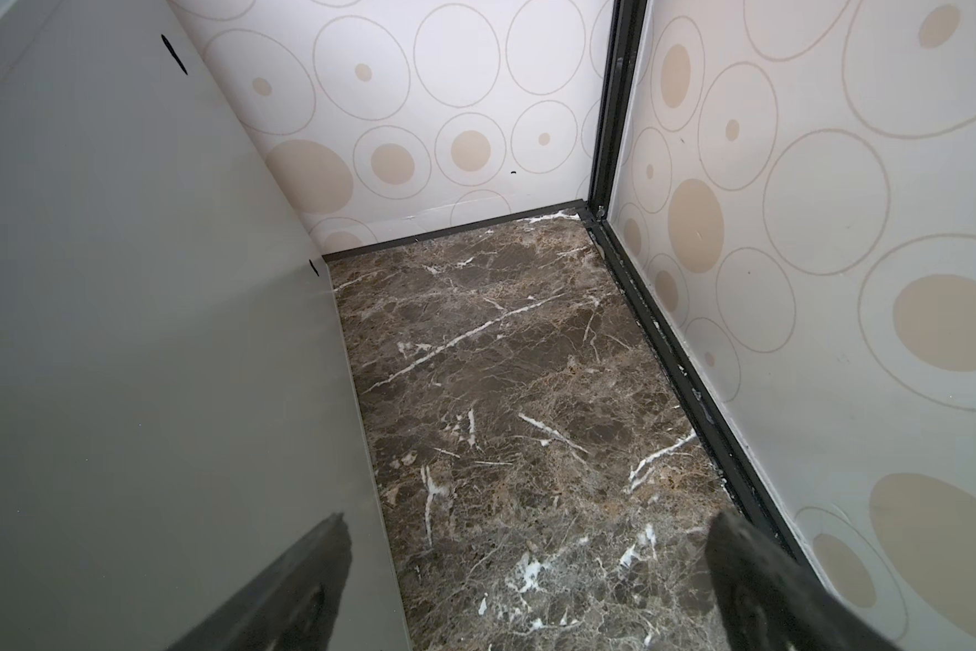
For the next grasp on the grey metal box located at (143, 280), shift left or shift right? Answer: Left!
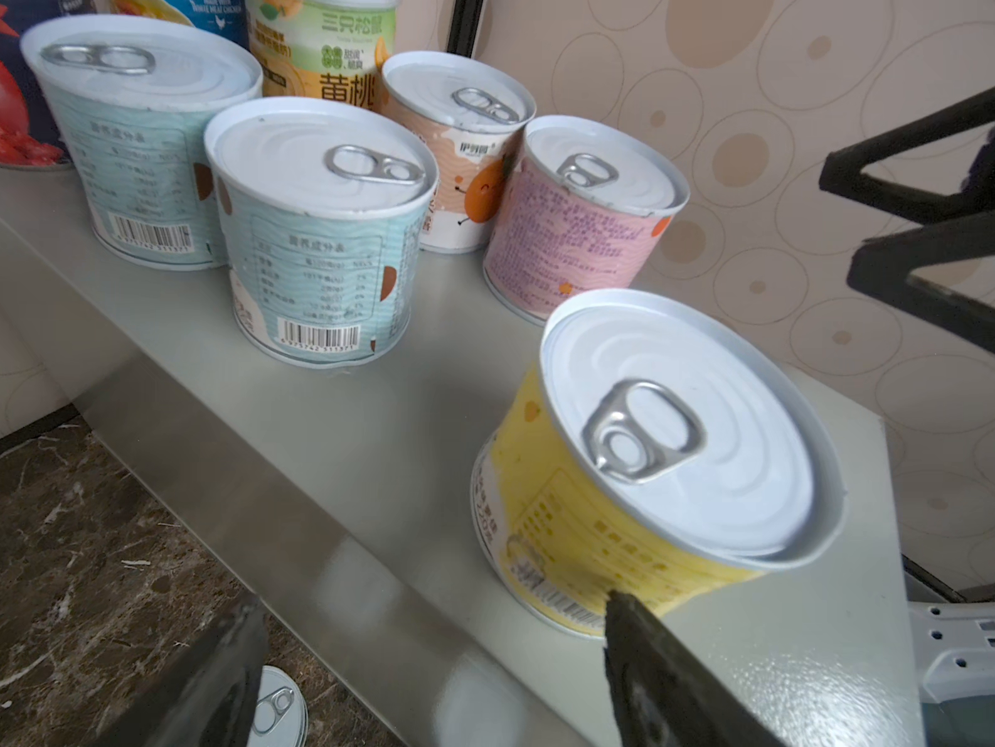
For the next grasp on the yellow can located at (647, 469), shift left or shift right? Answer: Right!
